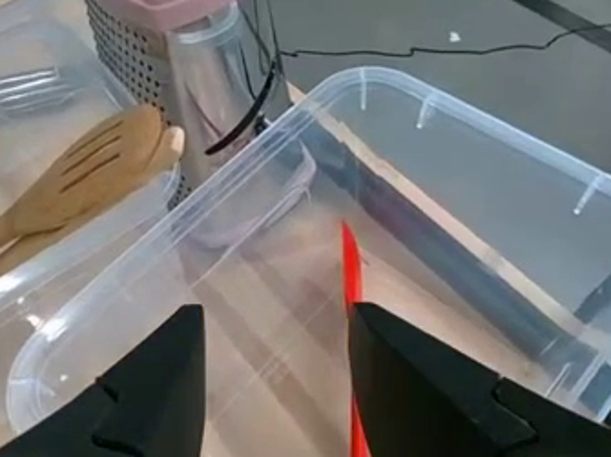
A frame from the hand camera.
<question>Along the gripper's pointing direction, would the utensil near (128, 150) lie beyond a 3.6 inches advance?
[A] No
[B] Yes</question>
<answer>[B] Yes</answer>
<question>Tell me the sideways distance I'd have to cover to line up with the utensil near (128, 150).
[A] left by 2.5 inches
[B] right by 2.5 inches</question>
<answer>[A] left by 2.5 inches</answer>
